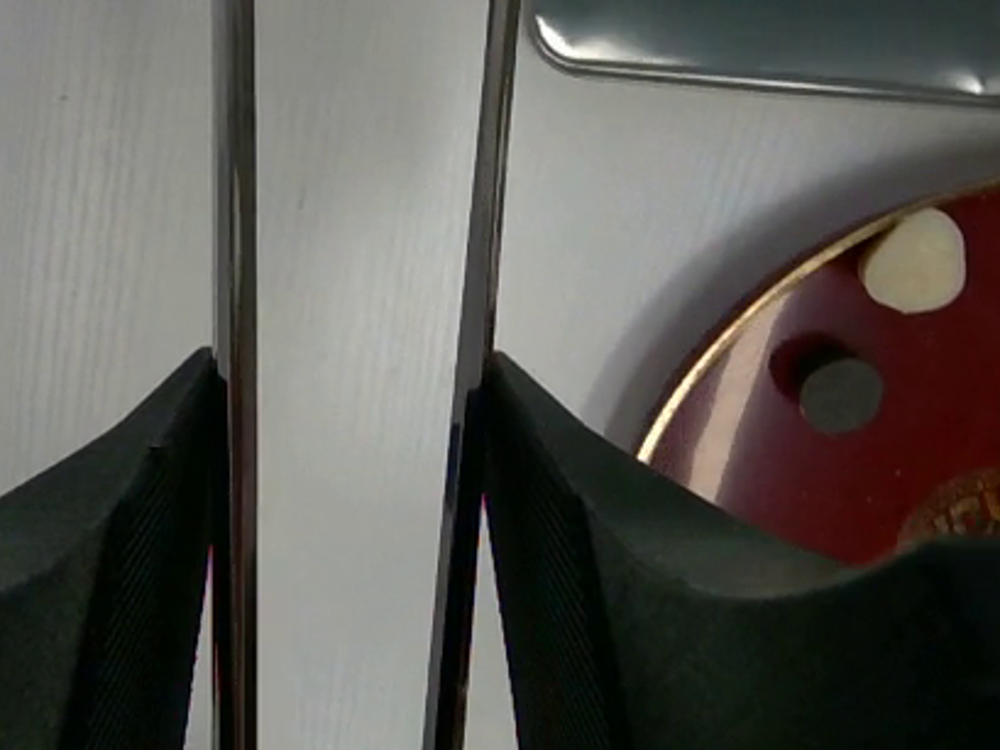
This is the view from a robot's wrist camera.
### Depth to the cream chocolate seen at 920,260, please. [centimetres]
31.0

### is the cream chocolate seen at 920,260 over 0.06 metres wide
no

